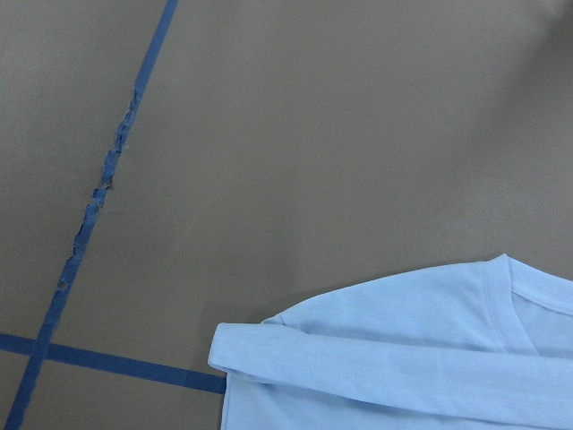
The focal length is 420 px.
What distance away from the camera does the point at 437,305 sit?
27.5 cm

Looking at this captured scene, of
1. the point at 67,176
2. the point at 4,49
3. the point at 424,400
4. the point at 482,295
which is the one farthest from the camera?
the point at 4,49

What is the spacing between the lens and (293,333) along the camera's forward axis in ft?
0.855

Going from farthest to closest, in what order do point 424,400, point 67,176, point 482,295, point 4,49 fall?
point 4,49 > point 67,176 > point 482,295 > point 424,400

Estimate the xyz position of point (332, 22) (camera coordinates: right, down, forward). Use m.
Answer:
(0.040, -0.171, 0.365)

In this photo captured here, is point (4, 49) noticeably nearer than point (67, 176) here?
No

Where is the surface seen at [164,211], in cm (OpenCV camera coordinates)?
(-8.8, -0.4, 29.9)

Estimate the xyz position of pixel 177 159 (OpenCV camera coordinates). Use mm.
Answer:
(-82, -44, 314)

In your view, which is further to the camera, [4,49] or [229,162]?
[4,49]

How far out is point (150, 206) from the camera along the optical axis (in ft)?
0.984

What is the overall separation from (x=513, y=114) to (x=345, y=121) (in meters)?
0.138

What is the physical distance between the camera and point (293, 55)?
1.154ft

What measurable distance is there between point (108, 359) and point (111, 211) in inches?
3.97

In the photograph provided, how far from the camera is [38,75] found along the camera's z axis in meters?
0.336

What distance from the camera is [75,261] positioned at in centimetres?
28.5

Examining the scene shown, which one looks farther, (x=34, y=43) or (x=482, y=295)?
(x=34, y=43)

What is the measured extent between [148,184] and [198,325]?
109mm

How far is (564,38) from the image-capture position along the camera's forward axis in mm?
368

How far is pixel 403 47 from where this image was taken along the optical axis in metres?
0.358

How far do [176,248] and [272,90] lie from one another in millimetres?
149

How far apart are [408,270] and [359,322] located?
0.172 feet

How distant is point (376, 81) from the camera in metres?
0.345

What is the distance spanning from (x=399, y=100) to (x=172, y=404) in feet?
0.912
